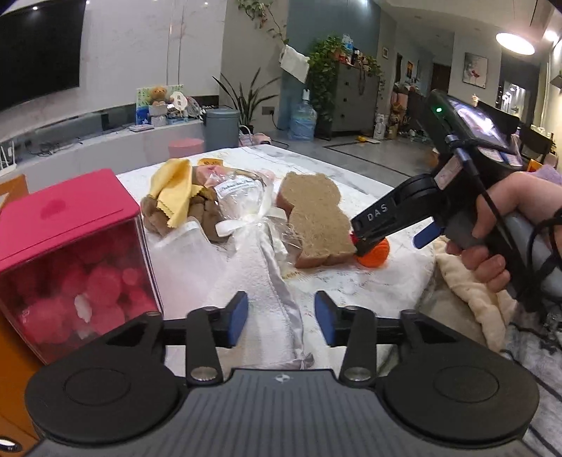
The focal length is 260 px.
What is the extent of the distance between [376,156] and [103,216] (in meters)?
2.76

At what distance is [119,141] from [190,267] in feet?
5.06

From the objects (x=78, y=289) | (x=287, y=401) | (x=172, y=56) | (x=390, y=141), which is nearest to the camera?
(x=287, y=401)

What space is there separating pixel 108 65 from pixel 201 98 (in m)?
0.84

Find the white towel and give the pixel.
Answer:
[260, 278]

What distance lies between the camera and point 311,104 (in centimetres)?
265.3

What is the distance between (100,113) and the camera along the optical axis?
1343mm

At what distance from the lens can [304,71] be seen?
2.33 m

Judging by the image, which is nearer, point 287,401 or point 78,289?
point 287,401

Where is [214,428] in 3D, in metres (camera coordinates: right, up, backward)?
(-0.015, -0.041, -0.044)

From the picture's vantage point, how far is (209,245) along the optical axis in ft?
0.83

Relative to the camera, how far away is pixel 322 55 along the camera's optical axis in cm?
233.3

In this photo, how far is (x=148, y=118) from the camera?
62.27 inches

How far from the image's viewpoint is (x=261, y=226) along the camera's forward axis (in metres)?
0.23

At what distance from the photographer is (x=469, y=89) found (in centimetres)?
308.9

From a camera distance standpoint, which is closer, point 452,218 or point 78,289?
point 78,289

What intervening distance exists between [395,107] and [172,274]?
5.34 meters

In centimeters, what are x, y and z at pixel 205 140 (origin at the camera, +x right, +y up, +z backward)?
(-57.0, 70.4, -179.5)
